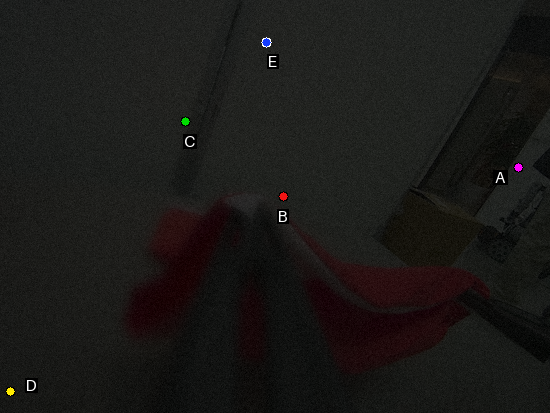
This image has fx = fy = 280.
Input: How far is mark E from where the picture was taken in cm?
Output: From where the picture was taken, mark E is about 68.2 cm away.
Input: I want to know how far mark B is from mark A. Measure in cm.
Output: Measured point to point, mark B and mark A are 345.5 cm apart.
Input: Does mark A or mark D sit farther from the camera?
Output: Out of mark A and mark D, the one further from the camera is mark A.
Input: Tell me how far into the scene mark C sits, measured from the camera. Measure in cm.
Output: Looking through the camera, mark C is about 67.3 cm away.
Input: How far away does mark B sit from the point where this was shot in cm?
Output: The distance between the lens and mark B is 96.5 cm.
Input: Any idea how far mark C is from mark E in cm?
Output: Taking depth into account, mark C and mark E are 28.2 cm apart.
